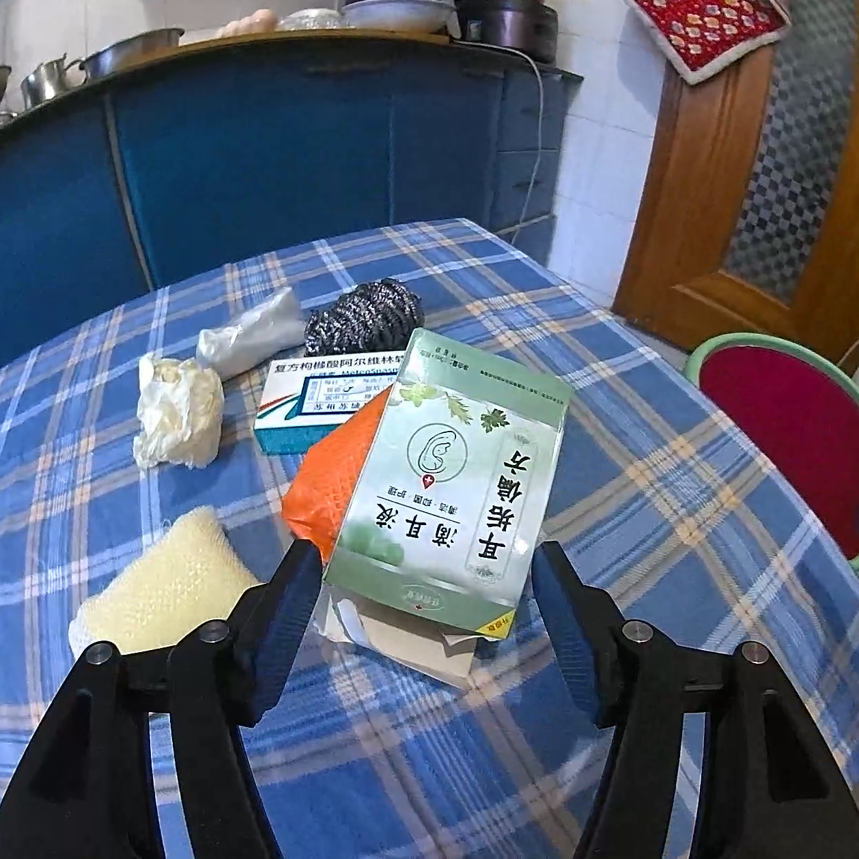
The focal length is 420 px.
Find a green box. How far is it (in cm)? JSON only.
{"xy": [454, 477], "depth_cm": 12.1}
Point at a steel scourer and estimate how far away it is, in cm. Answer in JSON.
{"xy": [365, 313], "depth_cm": 21.2}
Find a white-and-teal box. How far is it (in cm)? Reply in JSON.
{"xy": [317, 402], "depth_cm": 18.7}
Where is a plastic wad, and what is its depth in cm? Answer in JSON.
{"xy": [249, 334], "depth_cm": 21.2}
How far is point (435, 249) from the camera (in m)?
0.344
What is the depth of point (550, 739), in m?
0.111
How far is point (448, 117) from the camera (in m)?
0.682
